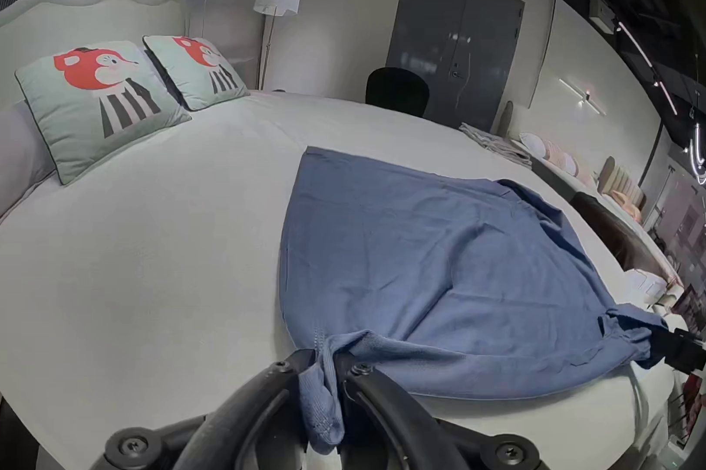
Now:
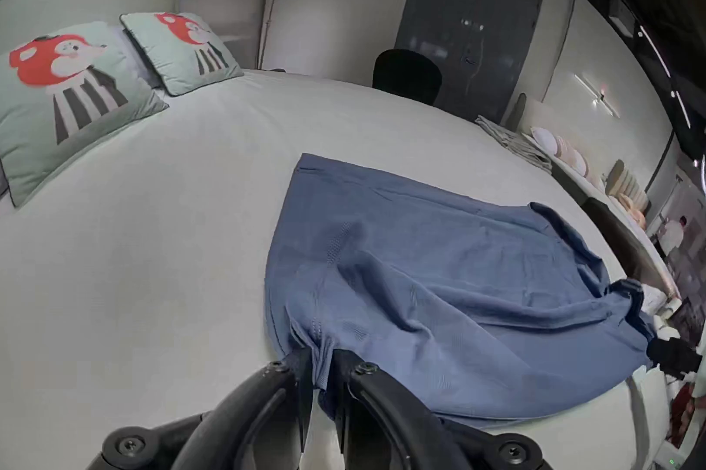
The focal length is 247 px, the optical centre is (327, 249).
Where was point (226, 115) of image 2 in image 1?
[242, 125]
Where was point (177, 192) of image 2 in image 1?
[215, 169]
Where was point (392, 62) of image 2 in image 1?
[383, 79]
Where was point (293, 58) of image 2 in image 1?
[291, 79]
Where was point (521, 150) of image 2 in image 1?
[500, 149]
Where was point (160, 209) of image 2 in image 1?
[204, 178]
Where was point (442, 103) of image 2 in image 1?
[430, 115]
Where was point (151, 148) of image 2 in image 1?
[186, 145]
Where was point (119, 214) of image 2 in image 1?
[171, 182]
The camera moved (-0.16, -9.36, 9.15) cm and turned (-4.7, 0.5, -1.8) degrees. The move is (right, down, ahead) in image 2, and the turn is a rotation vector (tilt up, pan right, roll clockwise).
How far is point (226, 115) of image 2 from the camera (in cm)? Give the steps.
Match in image 1: (242, 125)
Lens distortion: too large to triangulate
Depth ≈ 43.0 cm
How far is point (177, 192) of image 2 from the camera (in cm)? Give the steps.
Match in image 1: (215, 169)
Lens distortion: too large to triangulate
Depth ≈ 24.4 cm
